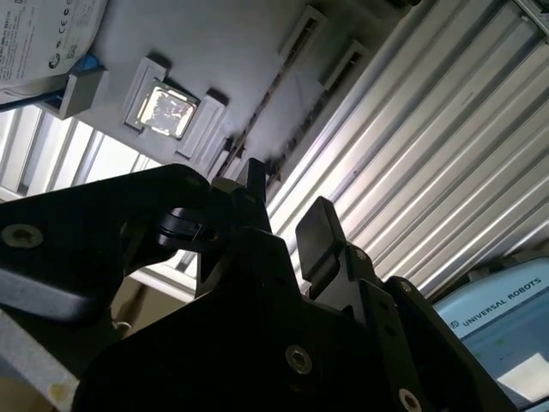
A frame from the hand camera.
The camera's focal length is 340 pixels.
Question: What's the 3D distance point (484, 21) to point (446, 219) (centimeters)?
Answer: 16.3 centimeters

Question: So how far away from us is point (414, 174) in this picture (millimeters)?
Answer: 290 millimeters

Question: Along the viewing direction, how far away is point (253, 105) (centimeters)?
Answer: 25.4 centimeters

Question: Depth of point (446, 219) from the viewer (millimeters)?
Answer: 313 millimeters

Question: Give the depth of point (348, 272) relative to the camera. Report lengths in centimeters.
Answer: 10.7 centimeters

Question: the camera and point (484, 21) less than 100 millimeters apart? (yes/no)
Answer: no

